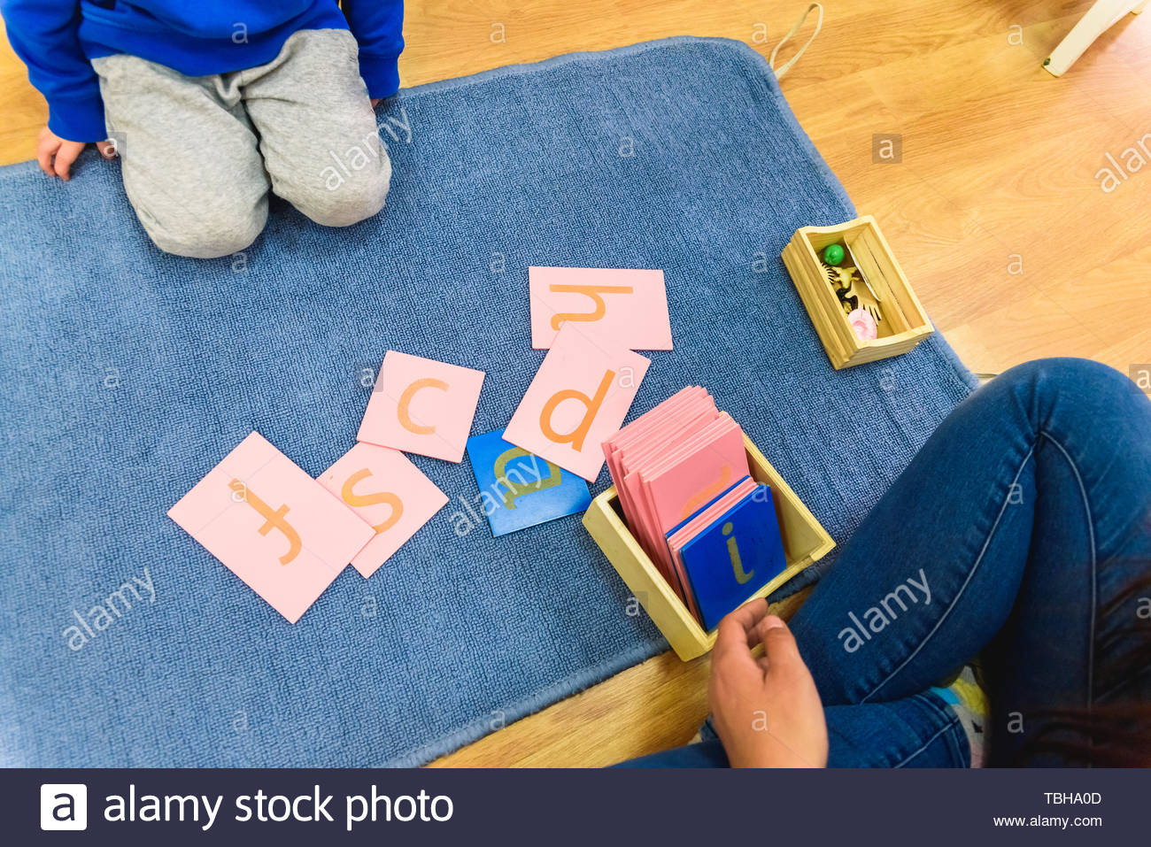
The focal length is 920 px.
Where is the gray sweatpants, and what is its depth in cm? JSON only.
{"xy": [246, 142], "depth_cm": 83.3}
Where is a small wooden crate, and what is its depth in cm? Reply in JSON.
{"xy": [657, 587], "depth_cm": 74.4}
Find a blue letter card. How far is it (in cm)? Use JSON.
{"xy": [735, 556], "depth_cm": 77.2}
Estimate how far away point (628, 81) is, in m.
1.013
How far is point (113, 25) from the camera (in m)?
0.751
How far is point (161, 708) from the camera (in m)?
0.728
